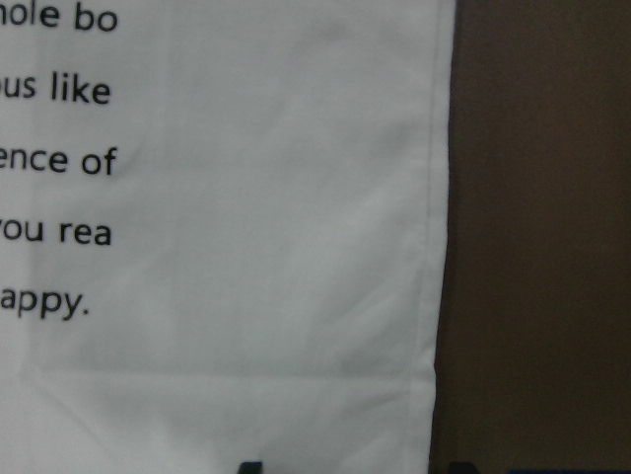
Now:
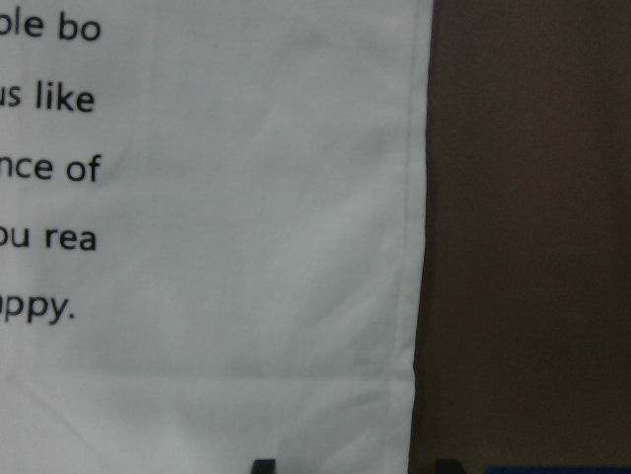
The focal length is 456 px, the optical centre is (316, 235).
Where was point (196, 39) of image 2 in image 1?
[215, 31]
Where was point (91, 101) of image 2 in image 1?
[107, 92]
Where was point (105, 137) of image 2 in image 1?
[121, 130]
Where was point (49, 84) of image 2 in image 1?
[65, 75]
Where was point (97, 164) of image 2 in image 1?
[112, 157]
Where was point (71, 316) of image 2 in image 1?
[85, 312]
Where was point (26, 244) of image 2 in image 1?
[40, 238]
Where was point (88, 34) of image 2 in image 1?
[104, 24]
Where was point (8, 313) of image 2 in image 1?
[21, 308]
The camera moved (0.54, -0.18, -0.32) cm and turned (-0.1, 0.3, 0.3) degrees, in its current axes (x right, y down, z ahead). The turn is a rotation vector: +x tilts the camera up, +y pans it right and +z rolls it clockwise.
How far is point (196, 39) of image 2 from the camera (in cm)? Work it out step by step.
Match in image 1: (215, 31)
Lens distortion: small
Corrected for the turn = (215, 31) rotated by (0.1, -0.3, -0.3) degrees = (211, 30)
Shift in x = 211 - 196 = 15 px
Pixels from centre = 211 - 316 = -105 px
Depth = (focal length * move right - pixels from centre * move ahead) / shift = (456 * 0.54 - (-105) * (-0.32)) / 15 = (246.24 - 33.6) / 15 = 212.64 / 15 = 14.2 cm
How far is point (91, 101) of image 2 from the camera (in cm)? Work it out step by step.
Match in image 1: (107, 92)
Lens distortion: small
Corrected for the turn = (107, 92) rotated by (0.1, -0.3, -0.3) degrees = (103, 92)
Shift in x = 103 - 91 = 12 px
Pixels from centre = 103 - 316 = -213 px
Depth = (focal length * move right - pixels from centre * move ahead) / shift = (456 * 0.54 - (-213) * (-0.32)) / 12 = (246.24 - 68.16) / 12 = 178.08 / 12 = 14.8 cm
